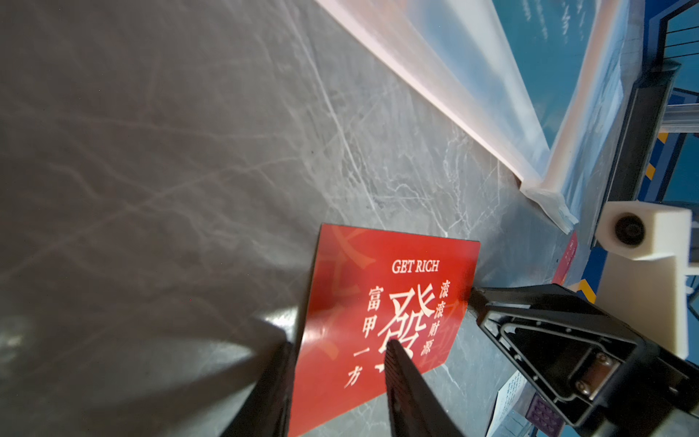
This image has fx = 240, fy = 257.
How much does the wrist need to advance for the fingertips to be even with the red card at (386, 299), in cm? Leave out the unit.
3.2
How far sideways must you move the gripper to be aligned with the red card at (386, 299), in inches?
right: 0.9
